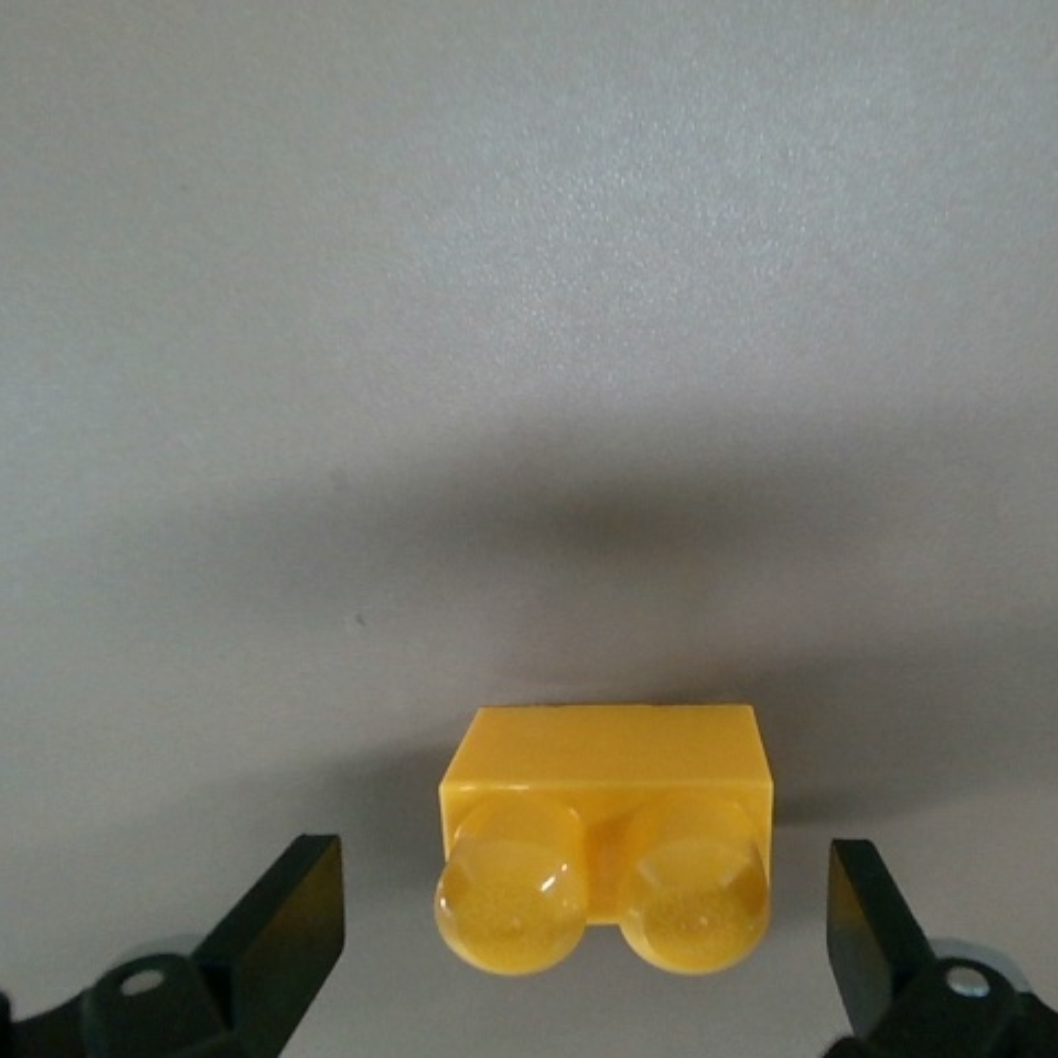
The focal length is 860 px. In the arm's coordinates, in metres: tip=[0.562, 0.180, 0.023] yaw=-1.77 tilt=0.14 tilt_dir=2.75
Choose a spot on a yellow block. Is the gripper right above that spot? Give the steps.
Yellow block: at (587, 814)
Going straight down, the gripper lands at: (588, 861)
Error right in the image ~ 0.000 m
Error up in the image ~ 0.008 m
Image right, in the arm's axes = (cos(yaw), sin(yaw)) = (cos(-1.77), sin(-1.77)) = (-0.198, -0.980)
Image up, in the arm's axes = (-sin(yaw), cos(yaw)) = (0.980, -0.198)
Move = error right * image right + error up * image up = 0.000 * (-0.198, -0.980) + 0.008 * (0.980, -0.198) = (0.008, -0.002) m
Goal = tip + move = (0.562, 0.180) + (0.008, -0.002) = (0.570, 0.178) m
Length of the move = sqrt(0.008**2 + (-0.002)**2) = 0.008 m
Lined up (within 0.02 m)? 0.008 < 0.02, so yes
